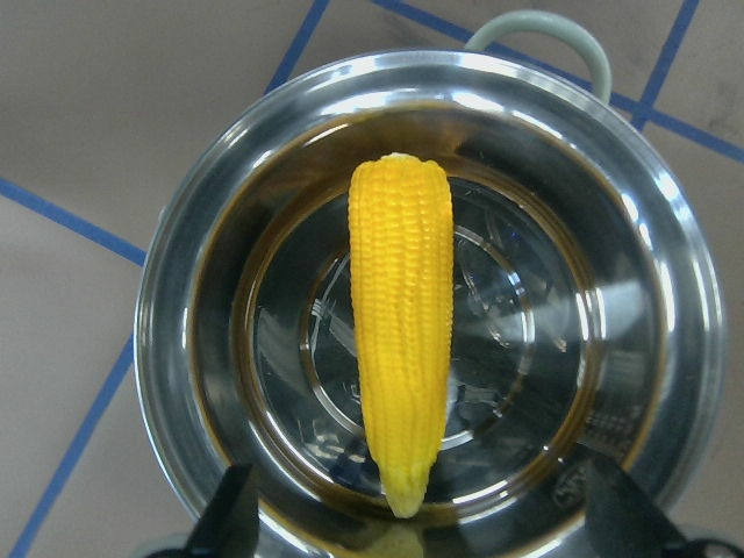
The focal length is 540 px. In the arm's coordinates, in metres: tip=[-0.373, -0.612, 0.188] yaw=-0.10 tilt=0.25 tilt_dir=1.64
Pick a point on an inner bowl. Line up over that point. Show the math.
Inner bowl: at (587, 330)
Spot straight below the gripper: (410, 430)
Offset right in the image ≈ 0.093 m
Offset up in the image ≈ 0.047 m
Image right, in the arm's axes = (cos(yaw), sin(yaw)) = (cos(-0.10), sin(-0.10)) = (0.995, -0.100)
Image up, in the arm's axes = (-sin(yaw), cos(yaw)) = (0.100, 0.995)
Move = offset right * image right + offset up * image up = 0.093 * (0.995, -0.100) + 0.047 * (0.100, 0.995) = (0.097, 0.037) m
Goal = tip + move = (-0.373, -0.612) + (0.097, 0.037) = (-0.276, -0.575) m
Length of the move = sqrt(0.097^2 + 0.037^2) = 0.104 m
Lined up to begin with (within 0.02 m)? 0.104 >= 0.02, so no
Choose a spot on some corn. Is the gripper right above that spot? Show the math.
Corn: at (401, 226)
Spot straight below the gripper: (410, 430)
Offset right in the image ≈ -0.003 m
Offset up in the image ≈ 0.098 m
Image right, in the arm's axes = (cos(yaw), sin(yaw)) = (cos(-0.10), sin(-0.10)) = (0.995, -0.100)
Image up, in the arm's axes = (-sin(yaw), cos(yaw)) = (0.100, 0.995)
Move = offset right * image right + offset up * image up = -0.003 * (0.995, -0.100) + 0.098 * (0.100, 0.995) = (0.007, 0.098) m
Goal = tip + move = (-0.373, -0.612) + (0.007, 0.098) = (-0.366, -0.514) m
Length of the move = sqrt(0.007^2 + 0.098^2) = 0.098 m
Lined up (within 0.02 m)? 0.098 >= 0.02, so no
